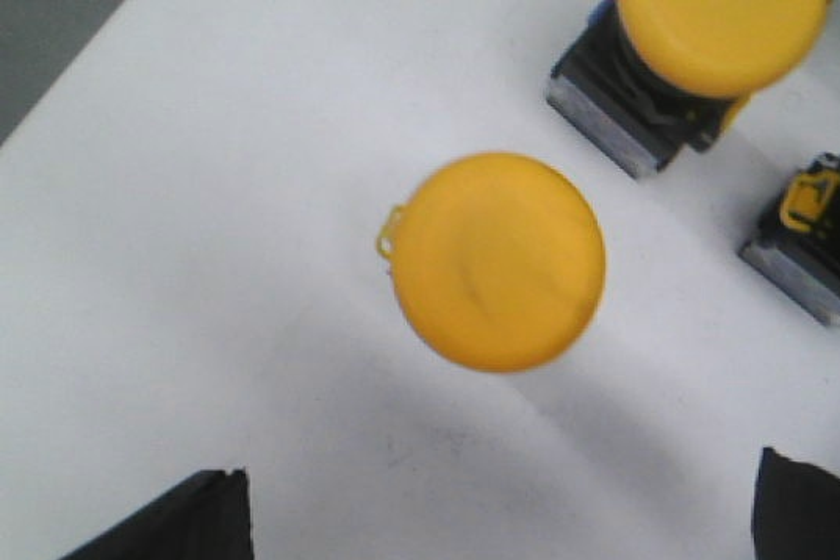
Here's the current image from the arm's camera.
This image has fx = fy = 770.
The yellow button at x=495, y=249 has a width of 37 mm.
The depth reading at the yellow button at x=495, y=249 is 133 mm.
